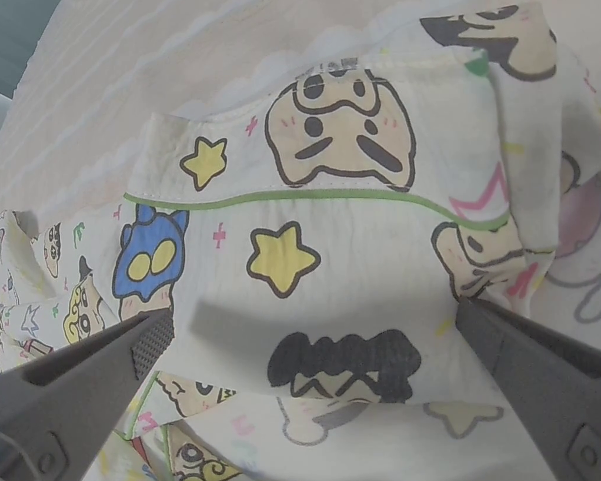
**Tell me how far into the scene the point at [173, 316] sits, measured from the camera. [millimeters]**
112

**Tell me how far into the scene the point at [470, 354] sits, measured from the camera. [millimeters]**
78

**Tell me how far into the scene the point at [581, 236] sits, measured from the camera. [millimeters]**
66

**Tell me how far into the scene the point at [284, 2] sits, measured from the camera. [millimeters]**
129

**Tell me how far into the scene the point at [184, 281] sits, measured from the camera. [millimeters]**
113

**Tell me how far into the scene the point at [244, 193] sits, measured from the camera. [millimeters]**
106

